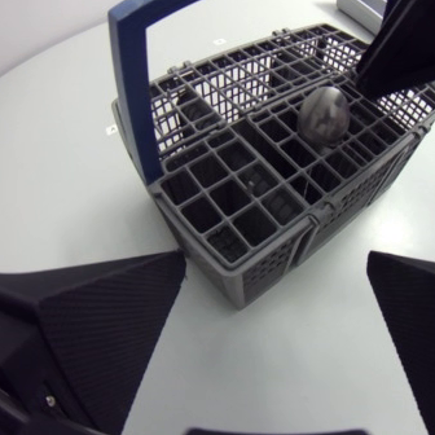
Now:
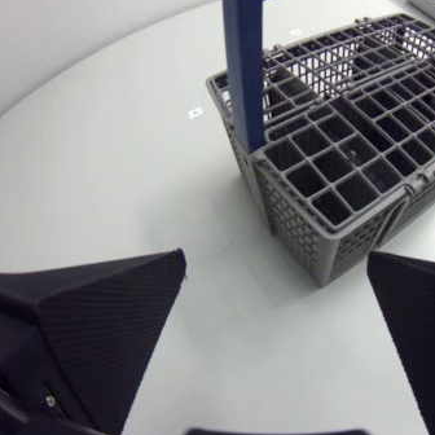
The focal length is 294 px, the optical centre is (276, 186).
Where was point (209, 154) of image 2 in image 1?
[123, 175]
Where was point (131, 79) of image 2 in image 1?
[54, 93]
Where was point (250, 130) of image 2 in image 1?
[144, 162]
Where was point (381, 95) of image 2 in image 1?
[290, 115]
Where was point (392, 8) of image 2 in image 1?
[321, 16]
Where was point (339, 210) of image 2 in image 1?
[238, 245]
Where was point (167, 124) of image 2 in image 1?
[85, 142]
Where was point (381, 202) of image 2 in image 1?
[281, 235]
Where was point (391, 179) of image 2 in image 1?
[296, 207]
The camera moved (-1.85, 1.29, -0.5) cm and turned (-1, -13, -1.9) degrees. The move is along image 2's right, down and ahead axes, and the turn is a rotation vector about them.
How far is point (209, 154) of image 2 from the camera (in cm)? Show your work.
Same point in image 1: (123, 175)
Lens distortion: too large to triangulate
Estimated depth ≈ 31.8 cm
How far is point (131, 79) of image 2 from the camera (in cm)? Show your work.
Same point in image 1: (54, 93)
Lens distortion: too large to triangulate
Estimated depth ≈ 42.7 cm
